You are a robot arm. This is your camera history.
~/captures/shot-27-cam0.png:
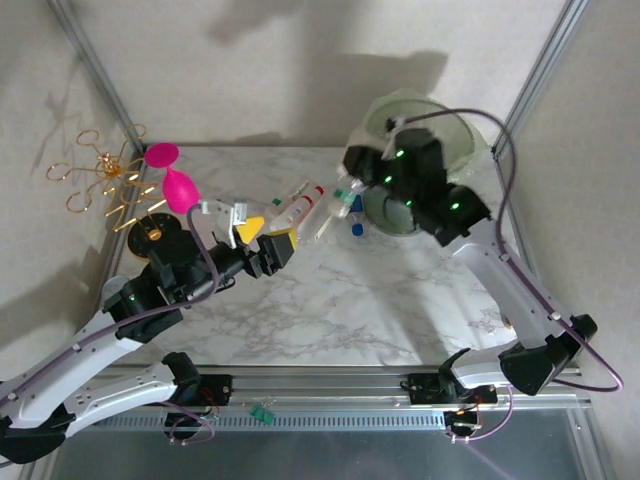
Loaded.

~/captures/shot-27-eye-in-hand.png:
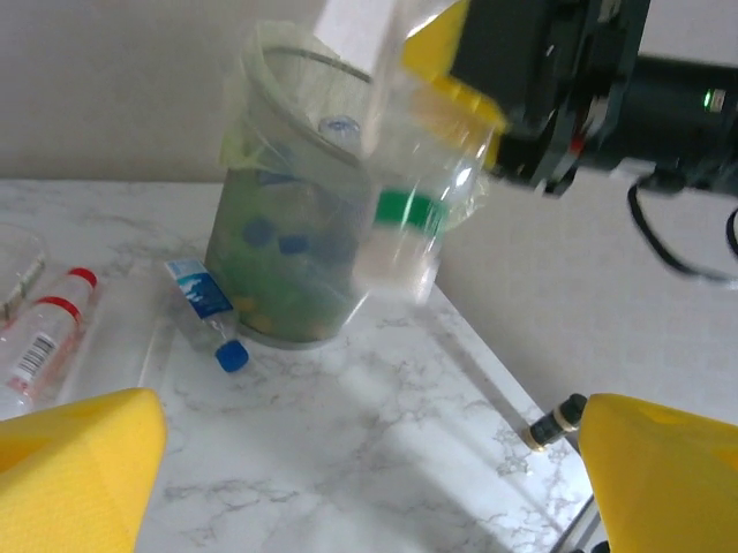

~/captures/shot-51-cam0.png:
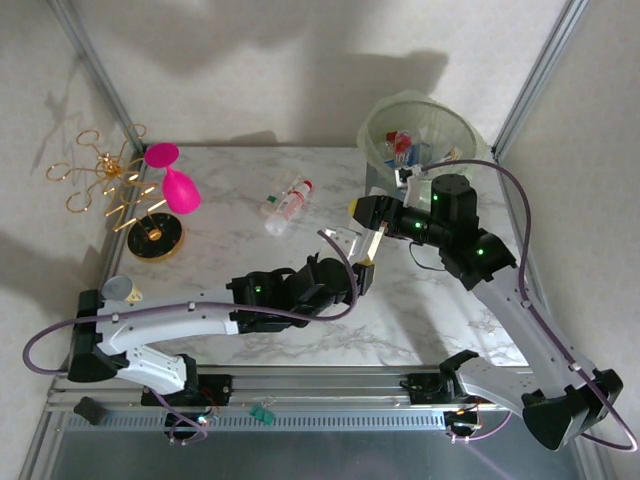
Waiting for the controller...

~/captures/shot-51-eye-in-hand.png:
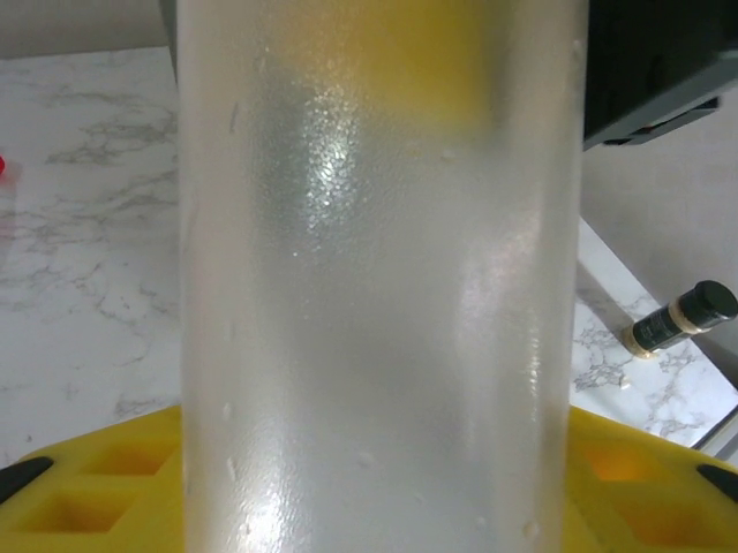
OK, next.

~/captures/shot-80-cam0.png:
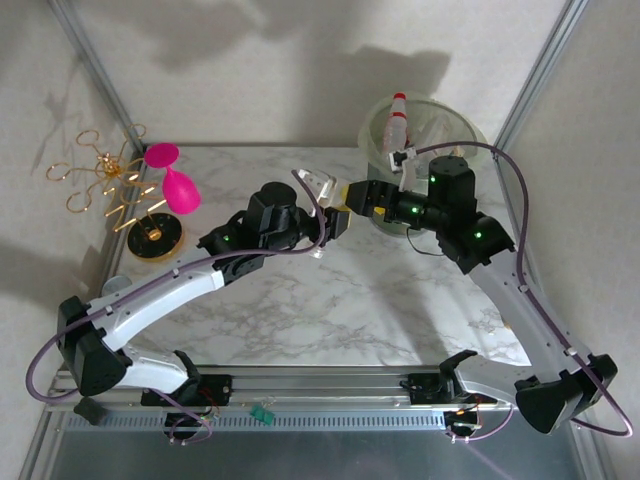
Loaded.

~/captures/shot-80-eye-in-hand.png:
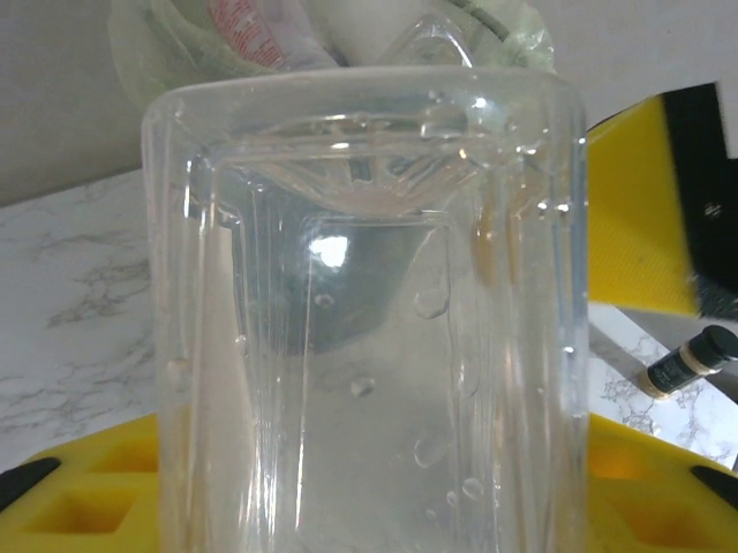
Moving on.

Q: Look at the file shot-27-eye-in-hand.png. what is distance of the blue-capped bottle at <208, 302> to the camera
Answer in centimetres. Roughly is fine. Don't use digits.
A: fifty centimetres
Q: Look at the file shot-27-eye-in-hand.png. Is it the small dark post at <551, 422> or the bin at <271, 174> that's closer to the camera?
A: the bin
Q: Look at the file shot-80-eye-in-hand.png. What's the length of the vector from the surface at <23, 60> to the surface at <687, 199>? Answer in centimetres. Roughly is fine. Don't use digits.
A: fifty-five centimetres
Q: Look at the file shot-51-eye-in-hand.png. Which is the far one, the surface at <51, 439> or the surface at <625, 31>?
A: the surface at <51, 439>
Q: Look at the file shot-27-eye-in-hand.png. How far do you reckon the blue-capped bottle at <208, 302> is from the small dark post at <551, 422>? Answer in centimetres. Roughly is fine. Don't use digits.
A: forty-nine centimetres
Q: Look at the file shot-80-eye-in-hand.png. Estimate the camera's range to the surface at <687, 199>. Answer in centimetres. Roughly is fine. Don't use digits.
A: eleven centimetres
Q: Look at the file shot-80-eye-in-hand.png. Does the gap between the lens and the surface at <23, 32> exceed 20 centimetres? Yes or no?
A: yes
